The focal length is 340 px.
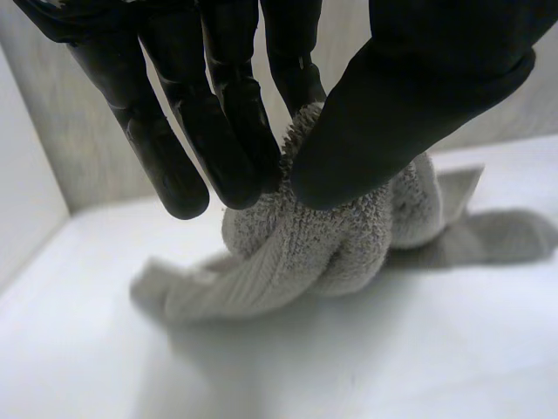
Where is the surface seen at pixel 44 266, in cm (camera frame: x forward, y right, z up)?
(49.6, -34.3, -7.9)

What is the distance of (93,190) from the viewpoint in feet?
2.262

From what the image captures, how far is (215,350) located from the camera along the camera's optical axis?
31.4cm

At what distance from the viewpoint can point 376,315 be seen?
33.2 centimetres

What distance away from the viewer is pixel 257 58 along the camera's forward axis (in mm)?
638

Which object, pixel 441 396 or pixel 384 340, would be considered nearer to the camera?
pixel 441 396

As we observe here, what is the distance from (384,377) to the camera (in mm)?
270

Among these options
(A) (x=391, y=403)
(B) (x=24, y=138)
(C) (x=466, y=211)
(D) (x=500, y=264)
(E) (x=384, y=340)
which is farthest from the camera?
(B) (x=24, y=138)

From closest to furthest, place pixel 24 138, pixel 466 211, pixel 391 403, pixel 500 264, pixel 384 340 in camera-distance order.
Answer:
pixel 391 403 → pixel 384 340 → pixel 500 264 → pixel 466 211 → pixel 24 138

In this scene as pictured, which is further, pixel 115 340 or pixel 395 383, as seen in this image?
pixel 115 340

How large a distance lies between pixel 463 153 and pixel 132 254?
70.1 centimetres

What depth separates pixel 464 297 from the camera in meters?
0.341

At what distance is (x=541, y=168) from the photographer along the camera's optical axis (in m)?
0.623

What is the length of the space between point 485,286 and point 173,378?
1.036ft

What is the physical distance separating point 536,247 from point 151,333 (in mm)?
435

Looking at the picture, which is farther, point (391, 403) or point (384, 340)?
point (384, 340)

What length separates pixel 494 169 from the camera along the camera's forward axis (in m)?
0.641

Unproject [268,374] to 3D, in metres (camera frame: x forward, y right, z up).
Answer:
(0.285, -0.010, -0.136)

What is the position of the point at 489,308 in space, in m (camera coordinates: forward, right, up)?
(0.323, 0.199, -0.091)

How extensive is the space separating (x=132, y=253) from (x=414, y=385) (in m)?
0.401

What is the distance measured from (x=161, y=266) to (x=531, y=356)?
0.406 meters

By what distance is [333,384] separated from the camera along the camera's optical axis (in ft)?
0.889

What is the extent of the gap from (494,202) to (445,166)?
19.5 cm
